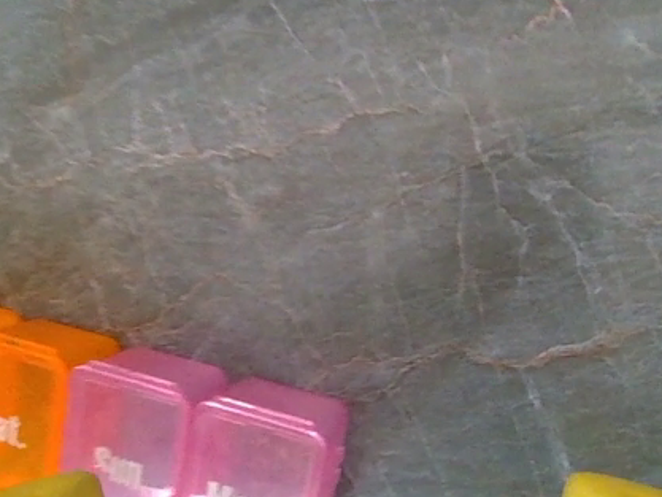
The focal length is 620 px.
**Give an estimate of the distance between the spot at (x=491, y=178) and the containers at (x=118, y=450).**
approx. 9.3 centimetres

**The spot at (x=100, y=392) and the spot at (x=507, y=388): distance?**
approx. 8.3 centimetres

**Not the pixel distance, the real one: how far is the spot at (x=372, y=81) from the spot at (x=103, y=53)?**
approx. 6.4 centimetres

